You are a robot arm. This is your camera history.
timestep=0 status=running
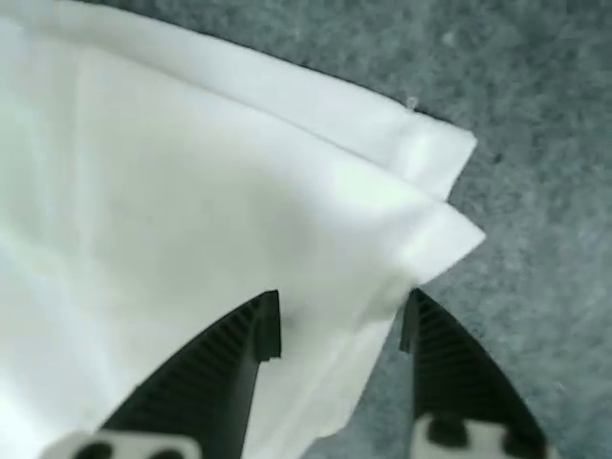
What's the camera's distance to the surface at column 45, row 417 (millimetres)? 162 mm
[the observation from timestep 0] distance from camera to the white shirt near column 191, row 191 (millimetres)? 126 mm
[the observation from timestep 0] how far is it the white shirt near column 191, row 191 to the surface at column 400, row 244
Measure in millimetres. 63 mm
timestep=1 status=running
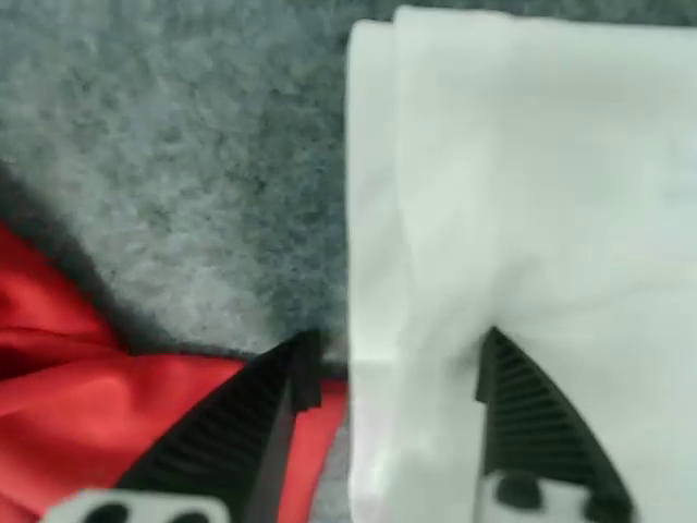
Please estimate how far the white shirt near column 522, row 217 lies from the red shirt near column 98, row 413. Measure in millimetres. 106 mm
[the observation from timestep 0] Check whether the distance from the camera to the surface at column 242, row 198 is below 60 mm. no
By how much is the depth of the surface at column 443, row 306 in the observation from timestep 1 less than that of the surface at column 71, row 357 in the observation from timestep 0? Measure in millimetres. 31 mm
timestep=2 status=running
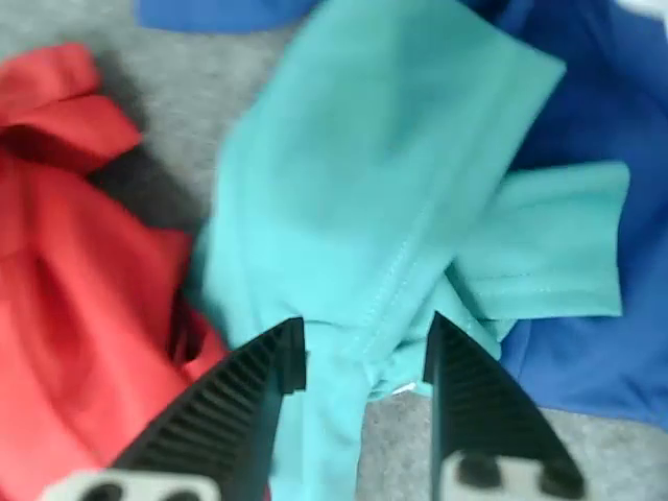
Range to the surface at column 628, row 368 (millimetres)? 170 mm
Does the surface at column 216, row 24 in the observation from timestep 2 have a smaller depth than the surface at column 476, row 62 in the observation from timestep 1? no
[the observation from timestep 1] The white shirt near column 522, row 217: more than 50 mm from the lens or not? yes
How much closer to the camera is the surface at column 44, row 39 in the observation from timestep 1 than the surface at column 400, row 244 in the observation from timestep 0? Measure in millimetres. 34 mm
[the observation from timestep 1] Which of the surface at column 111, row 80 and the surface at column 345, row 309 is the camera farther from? the surface at column 345, row 309
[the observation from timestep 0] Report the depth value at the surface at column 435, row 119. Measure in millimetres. 114 mm
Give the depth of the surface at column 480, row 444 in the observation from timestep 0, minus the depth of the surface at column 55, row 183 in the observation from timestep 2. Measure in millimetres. -101 mm
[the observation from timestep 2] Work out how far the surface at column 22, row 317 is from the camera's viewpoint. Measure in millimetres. 160 mm
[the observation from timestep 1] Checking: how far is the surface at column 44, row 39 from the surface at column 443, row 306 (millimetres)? 101 mm
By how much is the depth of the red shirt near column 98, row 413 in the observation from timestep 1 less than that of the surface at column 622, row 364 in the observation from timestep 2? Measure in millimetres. 58 mm
